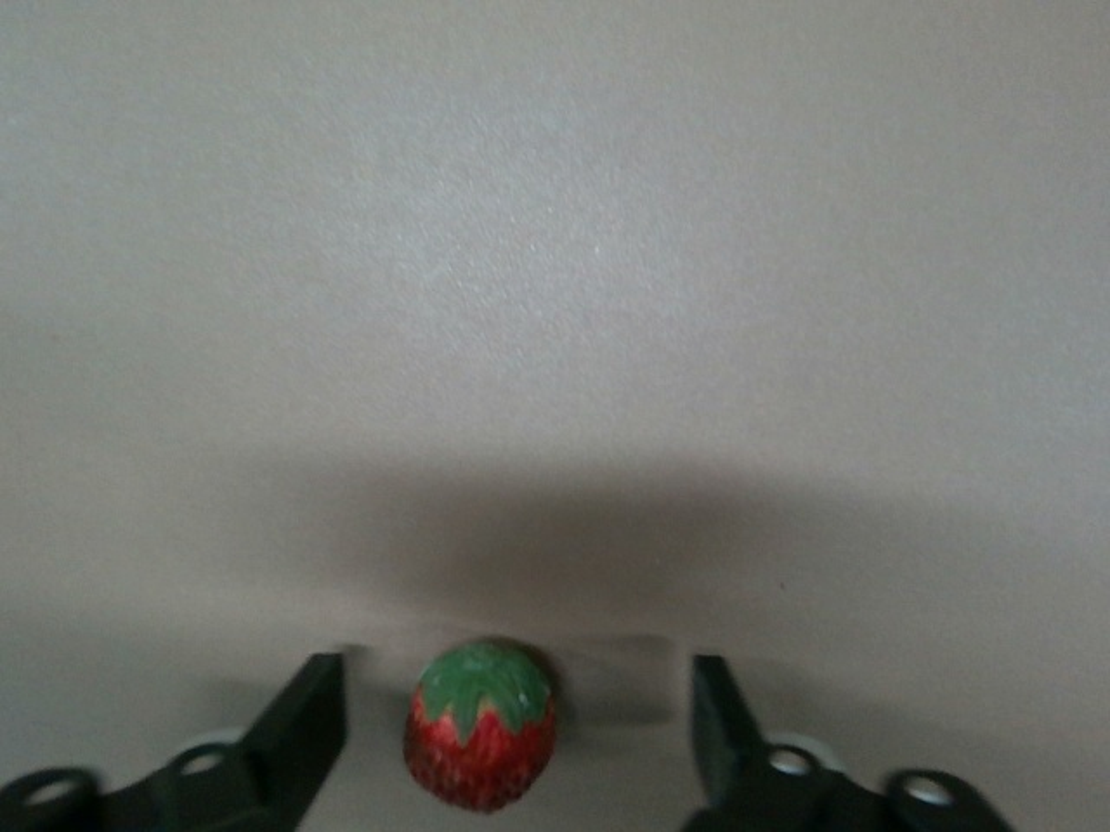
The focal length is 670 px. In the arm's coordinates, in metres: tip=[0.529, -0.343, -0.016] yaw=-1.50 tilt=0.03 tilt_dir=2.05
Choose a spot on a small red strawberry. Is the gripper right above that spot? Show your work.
Small red strawberry: pixel (479, 728)
Where the gripper would land: (518, 677)
Error right in the picture: about -0.006 m
Error up in the picture: about 0.004 m
Picture right, in the arm's axes = (cos(yaw), sin(yaw)) = (cos(-1.50), sin(-1.50)) = (0.071, -0.997)
Picture up, in the arm's axes = (-sin(yaw), cos(yaw)) = (0.997, 0.071)
Move = error right * picture right + error up * picture up = -0.006 * (0.071, -0.997) + 0.004 * (0.997, 0.071) = (0.004, 0.006) m
Target = tip + move = (0.529, -0.343) + (0.004, 0.006) = (0.533, -0.337) m
Length of the move = sqrt(0.004^2 + 0.006^2) = 0.007 m
Lined up (within 0.02 m)? 0.007 < 0.02, so yes
